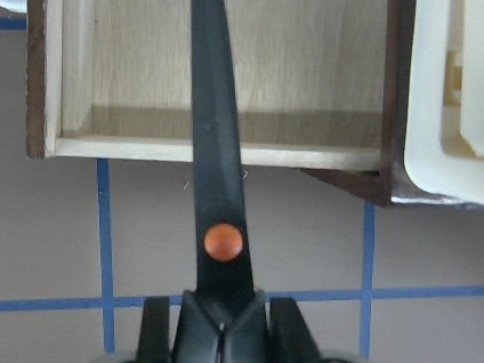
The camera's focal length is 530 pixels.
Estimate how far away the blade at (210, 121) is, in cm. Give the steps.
True size ~ 1.2 cm
Edges: (193, 122), (236, 120)
Size in pixels = sqrt((236 - 193)**2 + (122 - 120)**2) = 43 px
Depth = focal length * true size / size in pixels = 530 * 1.2 / 43 = 14.8 cm
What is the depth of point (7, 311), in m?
0.463
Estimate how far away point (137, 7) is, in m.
0.322
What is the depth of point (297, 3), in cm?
32.0
